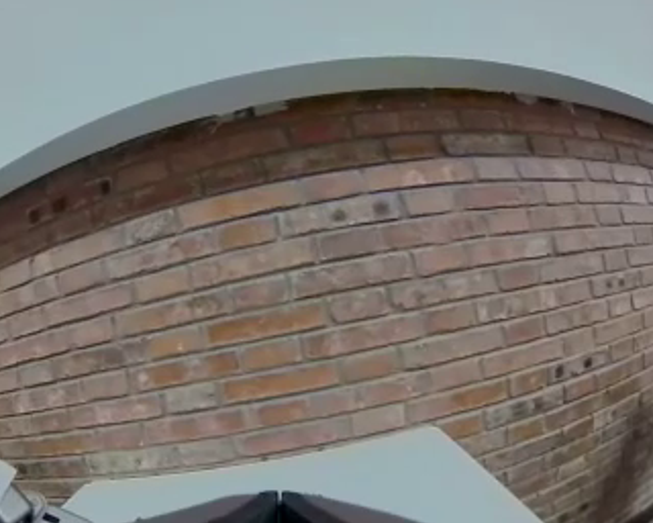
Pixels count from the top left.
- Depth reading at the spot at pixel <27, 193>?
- The camera is 21.0 inches from the spot at pixel <27, 193>.
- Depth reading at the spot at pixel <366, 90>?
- The camera is 25.7 inches from the spot at pixel <366, 90>.
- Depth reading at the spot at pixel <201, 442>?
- The camera is 20.3 inches from the spot at pixel <201, 442>.
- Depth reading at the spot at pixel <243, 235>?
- The camera is 22.9 inches from the spot at pixel <243, 235>.
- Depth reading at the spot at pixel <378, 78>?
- The camera is 22.7 inches from the spot at pixel <378, 78>.
